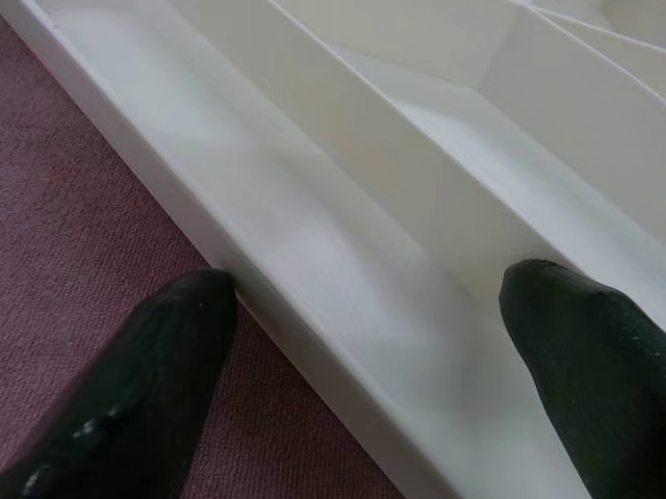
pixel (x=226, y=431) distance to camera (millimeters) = 97
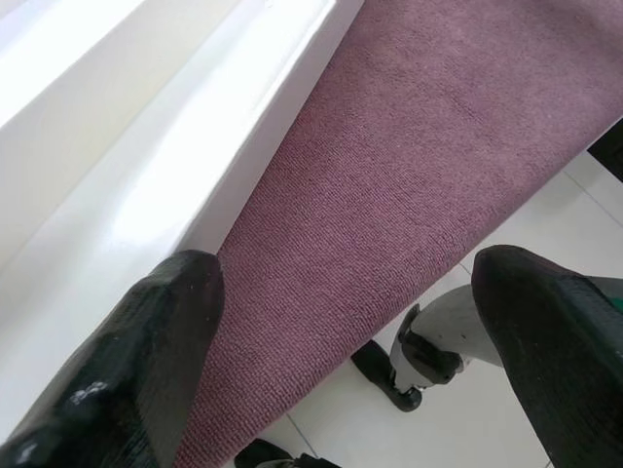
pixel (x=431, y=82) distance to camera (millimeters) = 204
